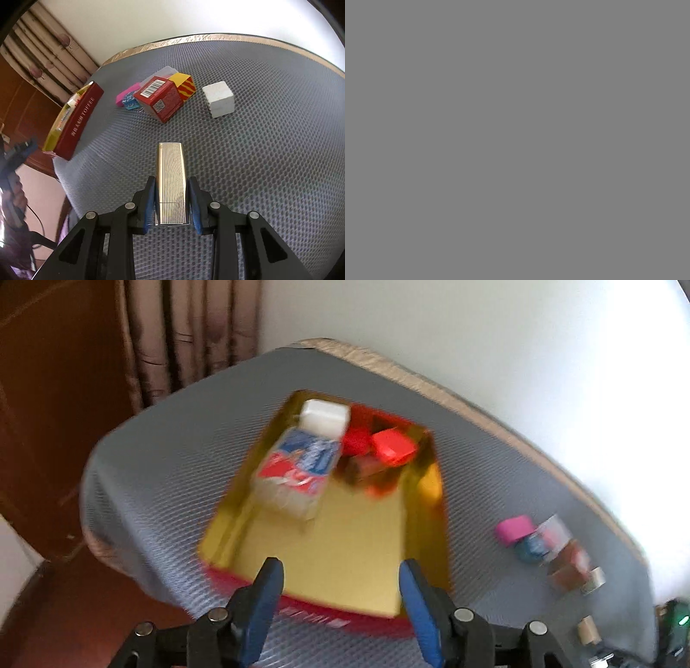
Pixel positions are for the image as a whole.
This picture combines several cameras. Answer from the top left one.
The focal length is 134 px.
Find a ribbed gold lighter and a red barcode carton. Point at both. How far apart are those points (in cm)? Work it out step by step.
Ribbed gold lighter: pixel (171, 183), depth ≈ 10.7 cm
Red barcode carton: pixel (159, 99), depth ≈ 16.3 cm
Offset across the image ≈ 9.1 cm
Depth offset = 16.3 - 10.7 = 5.6 cm
Straight-line distance = sqrt(offset across the image^2 + depth offset^2) = sqrt(9.1^2 + 5.6^2) = 10.7 cm
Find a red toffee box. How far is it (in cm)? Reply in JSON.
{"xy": [79, 122], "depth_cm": 27.9}
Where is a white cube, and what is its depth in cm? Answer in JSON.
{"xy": [219, 99], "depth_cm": 14.2}
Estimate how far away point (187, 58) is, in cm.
26.3
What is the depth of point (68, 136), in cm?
25.3
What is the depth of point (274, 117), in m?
0.137
